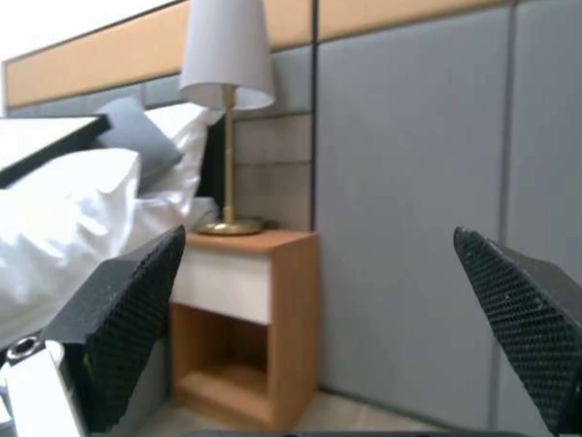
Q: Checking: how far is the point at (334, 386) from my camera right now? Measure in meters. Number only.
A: 1.081
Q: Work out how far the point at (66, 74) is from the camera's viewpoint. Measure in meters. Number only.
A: 1.629
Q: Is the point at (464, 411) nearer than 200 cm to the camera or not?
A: Yes.
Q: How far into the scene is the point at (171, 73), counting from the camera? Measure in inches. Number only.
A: 51.5
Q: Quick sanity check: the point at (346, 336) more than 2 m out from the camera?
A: No.
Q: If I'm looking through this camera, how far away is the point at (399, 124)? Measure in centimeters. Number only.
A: 90.8
